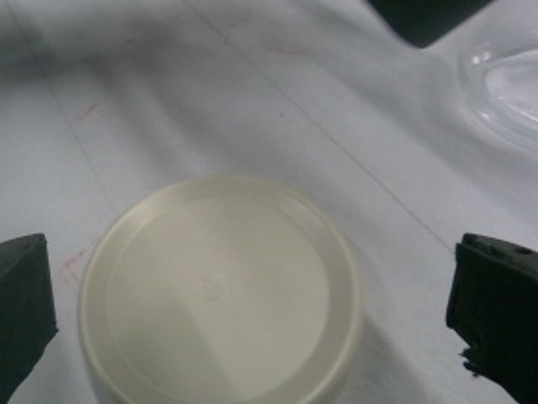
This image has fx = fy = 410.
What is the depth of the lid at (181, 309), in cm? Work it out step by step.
Actual size: about 7.8 cm
Opposite edges: (79, 309), (361, 309)
Size in the image = 361 - 79 = 282 px
Depth = focal length * actual size / size in the image = 410 * 7.8 / 282 = 11.3 cm
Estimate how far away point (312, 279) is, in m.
0.114
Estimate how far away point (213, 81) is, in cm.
19.6
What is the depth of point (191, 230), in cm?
12.7
